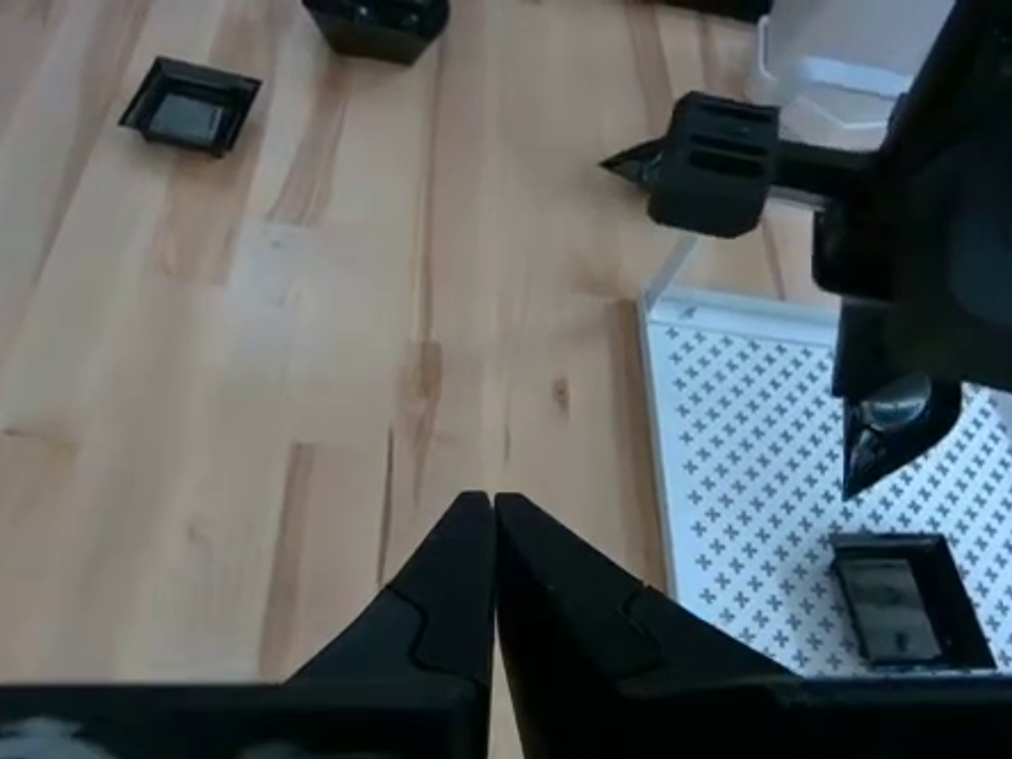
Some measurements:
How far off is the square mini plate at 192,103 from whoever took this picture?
41.7 centimetres
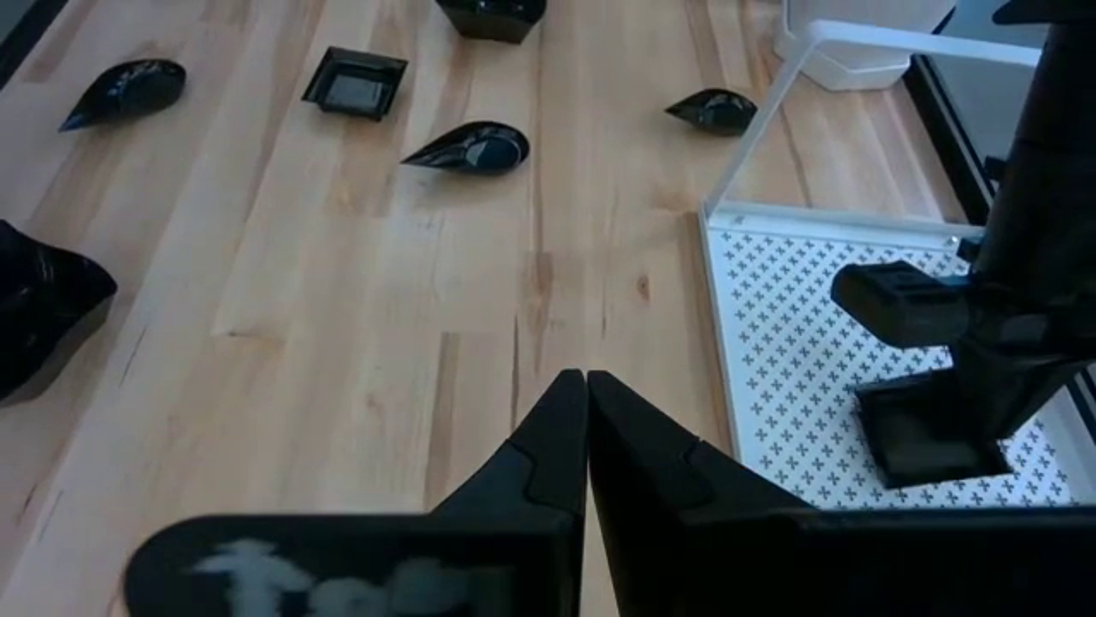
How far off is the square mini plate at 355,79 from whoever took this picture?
41.7 centimetres
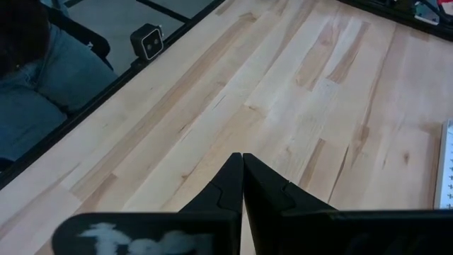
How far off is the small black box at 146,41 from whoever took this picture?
38.4 centimetres
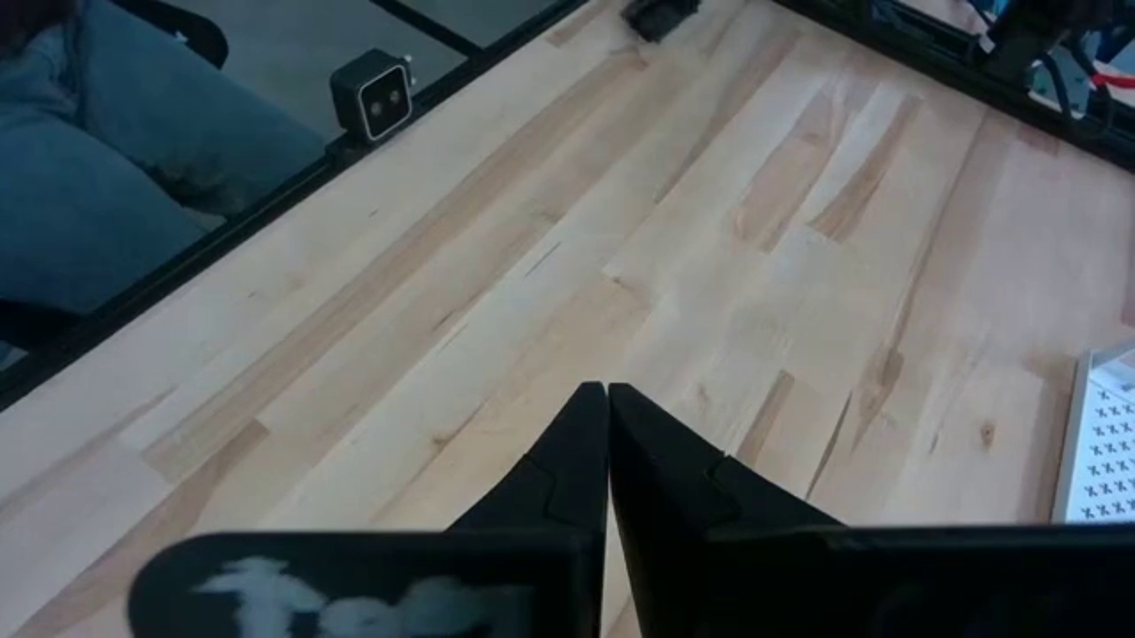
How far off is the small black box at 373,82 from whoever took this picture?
37.8 centimetres
